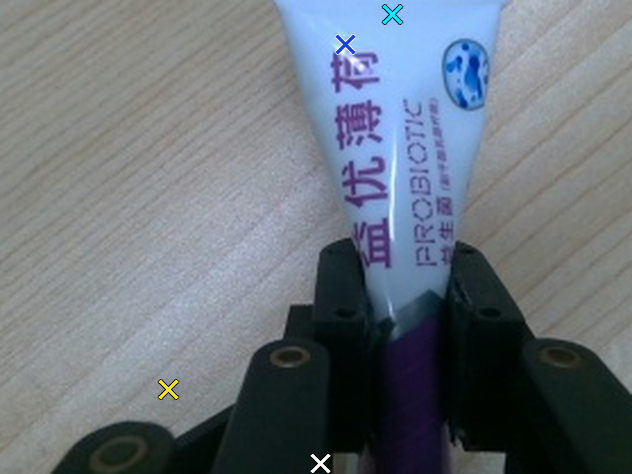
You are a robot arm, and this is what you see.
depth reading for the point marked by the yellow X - 0.113 meters
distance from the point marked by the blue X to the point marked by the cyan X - 0.008 meters
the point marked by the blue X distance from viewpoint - 0.074 meters
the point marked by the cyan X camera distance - 0.074 meters
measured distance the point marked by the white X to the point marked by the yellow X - 0.069 meters
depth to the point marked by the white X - 0.053 meters
